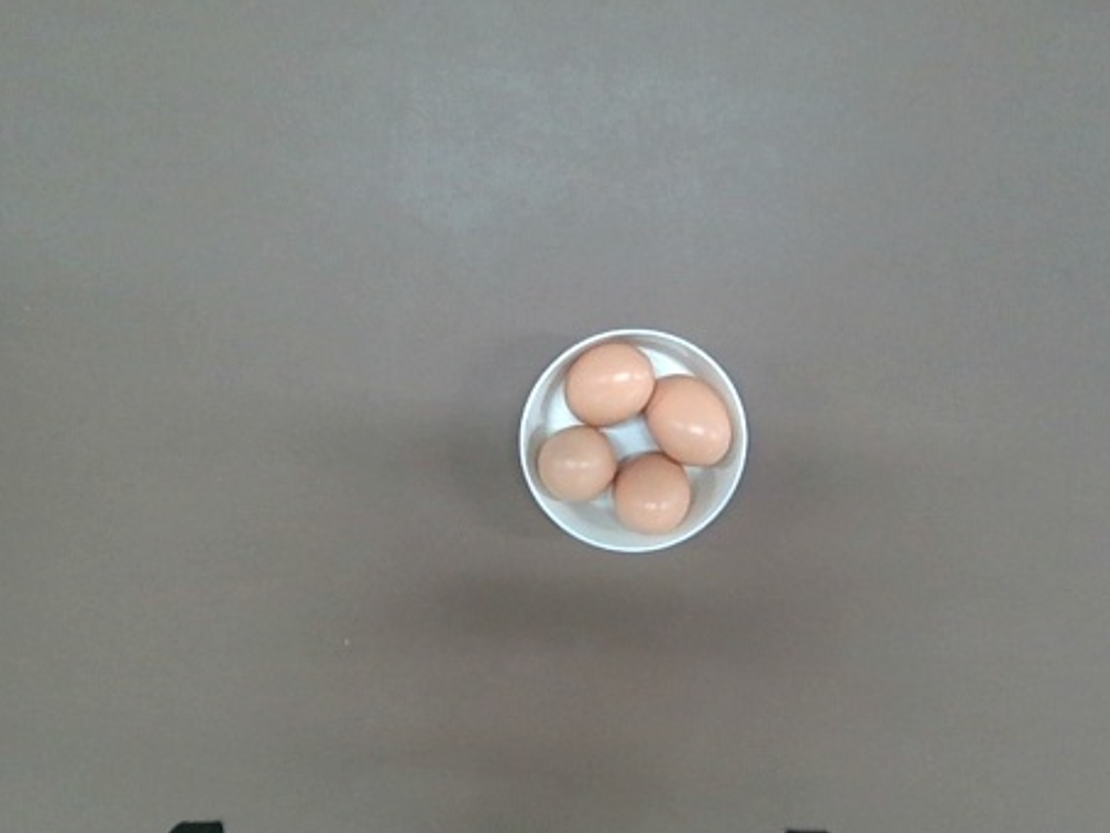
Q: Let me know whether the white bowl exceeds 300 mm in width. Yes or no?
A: No
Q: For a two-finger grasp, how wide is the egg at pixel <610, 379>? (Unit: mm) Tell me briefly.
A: Best guess: 47 mm.
